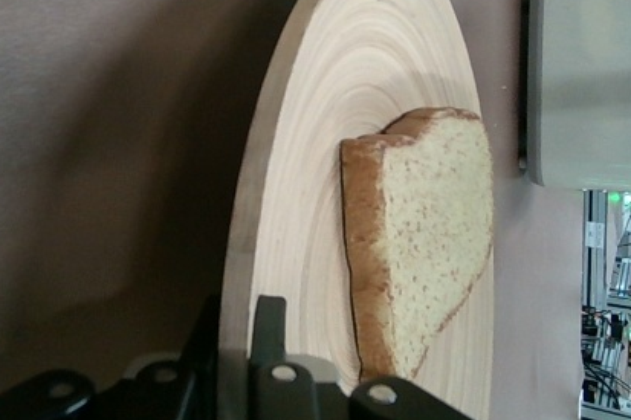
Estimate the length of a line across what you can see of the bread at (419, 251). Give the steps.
Physical size ≈ 11.2 cm
Edge pixels: (414, 112), (424, 356)
Apparent size = √((424 - 414)² + (356 - 112)²) = 244 px
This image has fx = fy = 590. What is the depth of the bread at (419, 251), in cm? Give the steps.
Distance = focal length · physical size / apparent size = 590 · 11.2 / 244 = 27.1 cm
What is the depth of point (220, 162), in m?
0.21
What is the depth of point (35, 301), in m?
0.15
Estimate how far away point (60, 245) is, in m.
0.16
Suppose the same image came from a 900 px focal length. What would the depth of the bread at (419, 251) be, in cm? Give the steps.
Distance = focal length · physical size / apparent size = 900 · 11.2 / 244 = 41.3 cm
